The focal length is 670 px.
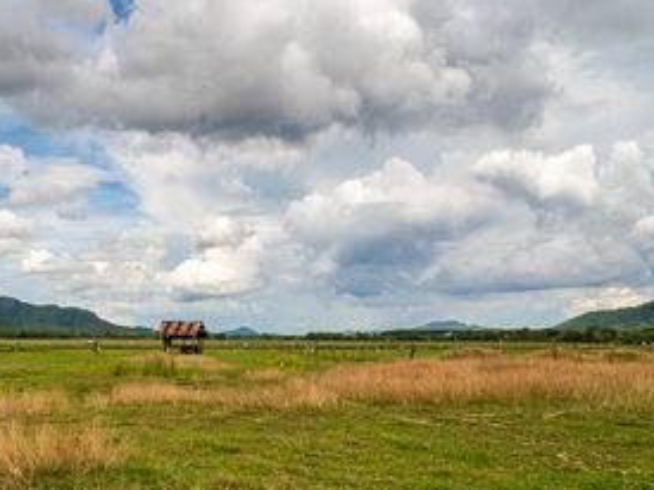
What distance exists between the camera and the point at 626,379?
2227 cm

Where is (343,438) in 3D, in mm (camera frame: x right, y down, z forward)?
(162, 3441, 12189)

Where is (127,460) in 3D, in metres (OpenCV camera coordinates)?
(-2.74, 2.97, 8.70)

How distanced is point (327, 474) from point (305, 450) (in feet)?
6.00

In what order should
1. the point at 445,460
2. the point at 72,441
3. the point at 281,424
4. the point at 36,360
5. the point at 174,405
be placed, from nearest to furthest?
the point at 72,441 < the point at 445,460 < the point at 281,424 < the point at 174,405 < the point at 36,360

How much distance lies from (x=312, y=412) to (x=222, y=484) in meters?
8.38

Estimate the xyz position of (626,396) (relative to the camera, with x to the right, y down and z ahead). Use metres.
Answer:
(7.20, 3.94, 19.72)

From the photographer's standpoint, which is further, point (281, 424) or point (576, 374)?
point (576, 374)

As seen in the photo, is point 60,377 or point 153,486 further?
point 60,377

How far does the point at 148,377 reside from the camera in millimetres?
28470

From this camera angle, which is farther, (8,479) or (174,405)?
(174,405)

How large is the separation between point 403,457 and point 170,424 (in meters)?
5.08

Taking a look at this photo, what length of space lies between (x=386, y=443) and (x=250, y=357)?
3705 cm

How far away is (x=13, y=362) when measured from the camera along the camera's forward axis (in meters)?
38.3

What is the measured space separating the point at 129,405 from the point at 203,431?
504 centimetres

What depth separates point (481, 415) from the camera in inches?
644

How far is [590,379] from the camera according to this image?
2197 cm

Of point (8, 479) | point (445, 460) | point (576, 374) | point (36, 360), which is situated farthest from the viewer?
point (36, 360)

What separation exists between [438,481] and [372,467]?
113 centimetres

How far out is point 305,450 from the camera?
10.7 metres

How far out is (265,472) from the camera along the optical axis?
8.81 m

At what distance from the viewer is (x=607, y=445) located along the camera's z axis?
496 inches

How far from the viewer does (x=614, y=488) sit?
9.06 metres
